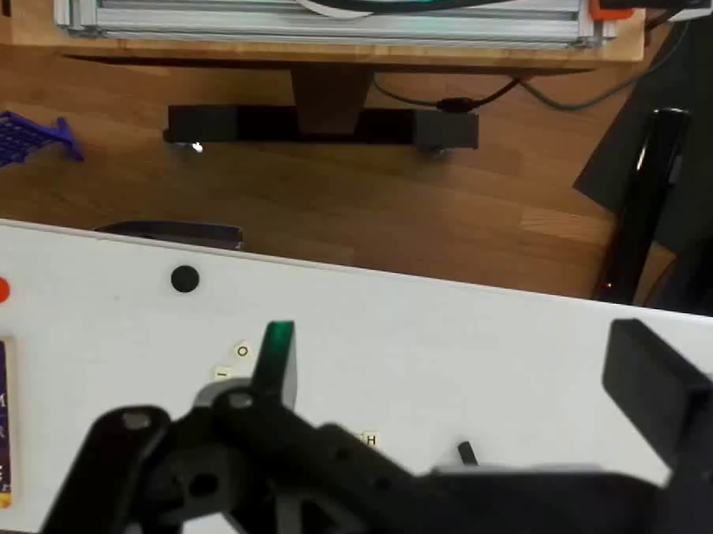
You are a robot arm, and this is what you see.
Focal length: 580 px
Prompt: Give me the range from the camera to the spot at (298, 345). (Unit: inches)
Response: 26.8 inches

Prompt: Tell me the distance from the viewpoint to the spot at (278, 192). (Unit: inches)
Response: 51.2 inches

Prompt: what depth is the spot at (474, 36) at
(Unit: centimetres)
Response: 55.4 centimetres

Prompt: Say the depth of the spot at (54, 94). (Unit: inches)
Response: 50.8 inches

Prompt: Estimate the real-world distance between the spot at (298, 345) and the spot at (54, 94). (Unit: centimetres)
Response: 98.6 centimetres

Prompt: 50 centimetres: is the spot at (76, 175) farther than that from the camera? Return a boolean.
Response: true

